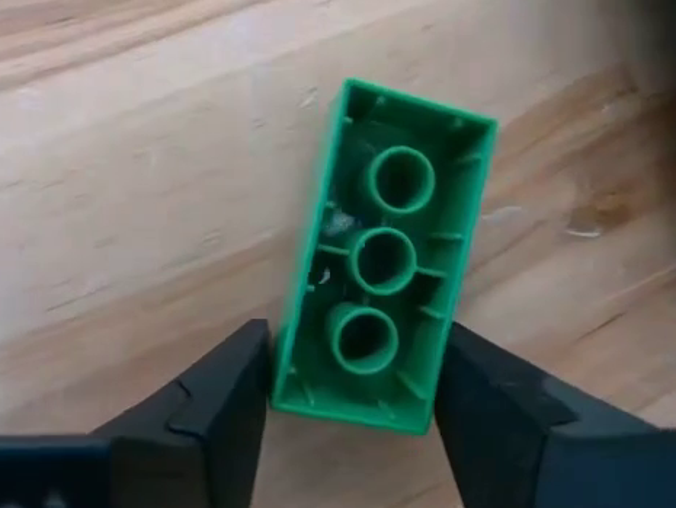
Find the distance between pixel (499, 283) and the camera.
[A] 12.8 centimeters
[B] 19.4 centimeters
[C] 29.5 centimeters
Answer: A
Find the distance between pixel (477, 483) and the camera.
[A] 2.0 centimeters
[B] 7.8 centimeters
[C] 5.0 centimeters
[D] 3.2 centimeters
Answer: B
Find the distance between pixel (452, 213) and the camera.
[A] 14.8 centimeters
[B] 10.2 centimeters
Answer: B
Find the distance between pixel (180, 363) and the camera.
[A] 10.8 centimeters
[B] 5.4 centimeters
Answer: A
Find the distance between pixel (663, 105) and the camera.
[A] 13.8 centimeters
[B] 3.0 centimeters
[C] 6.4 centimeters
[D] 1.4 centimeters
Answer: A
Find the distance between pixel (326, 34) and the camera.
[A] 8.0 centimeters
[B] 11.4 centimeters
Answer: B
